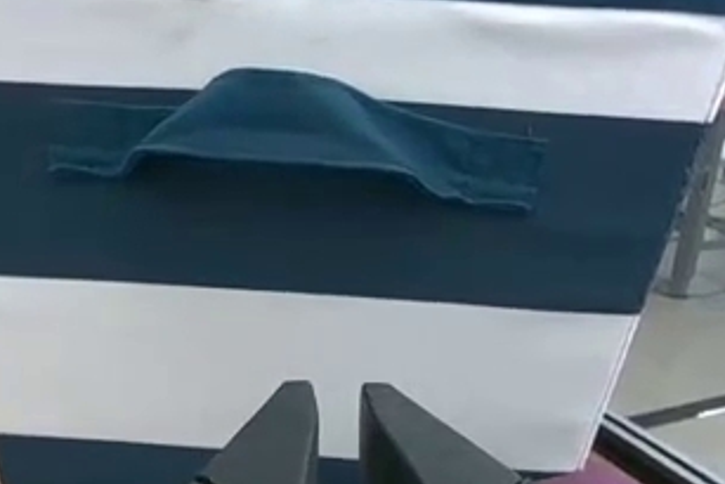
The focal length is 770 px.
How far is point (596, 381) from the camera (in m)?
0.271
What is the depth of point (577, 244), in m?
0.249
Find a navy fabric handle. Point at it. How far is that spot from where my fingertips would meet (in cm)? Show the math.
Where the fingertips would meet: at (356, 429), depth ≈ 10.9 cm
Navy fabric handle: at (301, 123), depth ≈ 21.0 cm
Ahead = object depth - fingertip depth = 21.0 - 10.9 = 10.1 cm
Right of the fingertips ≈ -0.5 cm
Down from the fingertips ≈ -6.6 cm
Straight-line distance = √(ahead² + right² + down²) = √(10.1² + (-0.5)² + (-6.6)²) = 12.1 cm
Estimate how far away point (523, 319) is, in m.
0.260
